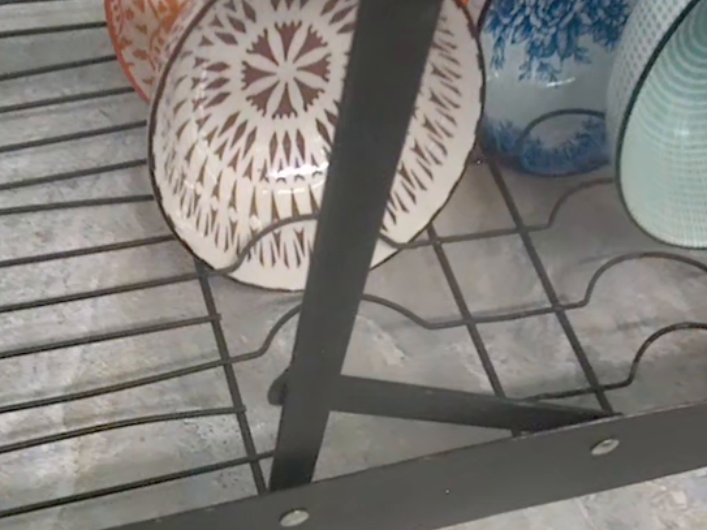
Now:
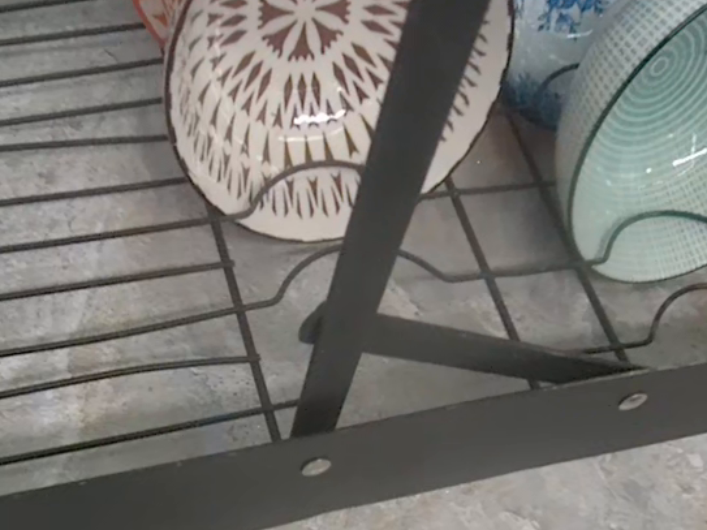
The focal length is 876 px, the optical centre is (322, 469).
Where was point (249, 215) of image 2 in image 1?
[237, 267]
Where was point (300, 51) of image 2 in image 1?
[283, 109]
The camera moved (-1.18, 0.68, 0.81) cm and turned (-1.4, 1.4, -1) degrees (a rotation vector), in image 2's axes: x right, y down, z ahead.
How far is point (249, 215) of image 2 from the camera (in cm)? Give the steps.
In image 1: (237, 267)
Lens distortion: small, but non-square pixels can throw off triangulation
Depth ~ 30.5 cm
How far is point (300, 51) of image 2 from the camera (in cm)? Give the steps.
In image 1: (283, 109)
Lens distortion: small, but non-square pixels can throw off triangulation
Depth ~ 31.1 cm
